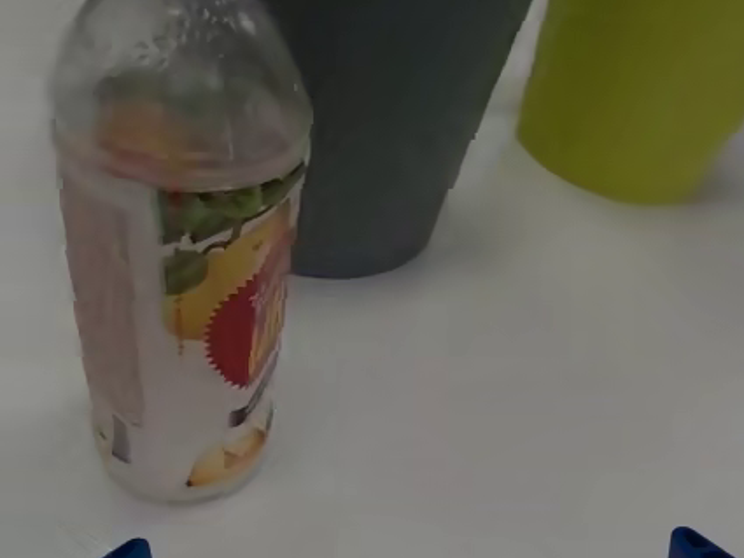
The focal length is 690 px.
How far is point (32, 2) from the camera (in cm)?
50.1
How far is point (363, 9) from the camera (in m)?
0.261
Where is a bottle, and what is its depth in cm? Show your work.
Pixel: (174, 172)
Endpoints: (57, 165), (310, 134)
Size in pixels = sqrt((310 - 57)^2 + (165 - 134)^2) = 255 px
Real size: about 6.6 cm
Distance from the camera = focal length * real size / size in pixels = 690 * 6.6 / 255 = 17.9 cm
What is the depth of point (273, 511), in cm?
27.2
